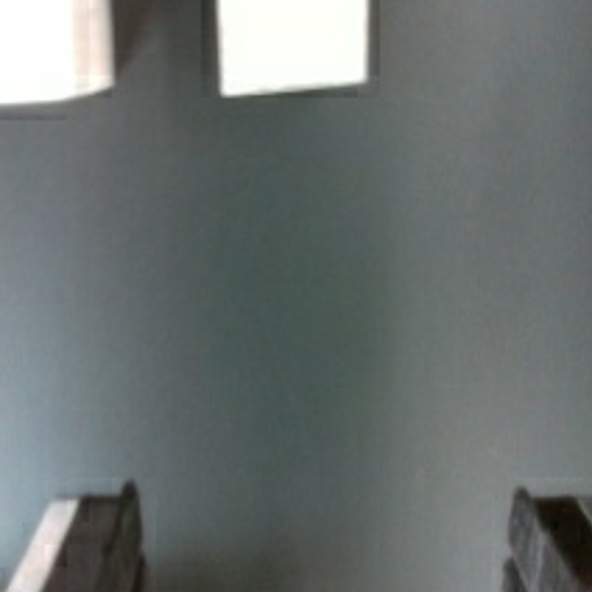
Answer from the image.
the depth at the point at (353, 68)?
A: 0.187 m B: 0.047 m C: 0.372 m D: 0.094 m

D

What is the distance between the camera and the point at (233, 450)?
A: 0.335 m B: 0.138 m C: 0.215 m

B

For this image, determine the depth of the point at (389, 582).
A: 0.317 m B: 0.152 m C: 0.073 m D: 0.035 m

B

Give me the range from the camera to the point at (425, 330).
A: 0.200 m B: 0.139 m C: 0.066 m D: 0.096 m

B

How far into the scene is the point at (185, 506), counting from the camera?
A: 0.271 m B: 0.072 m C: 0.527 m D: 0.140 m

D

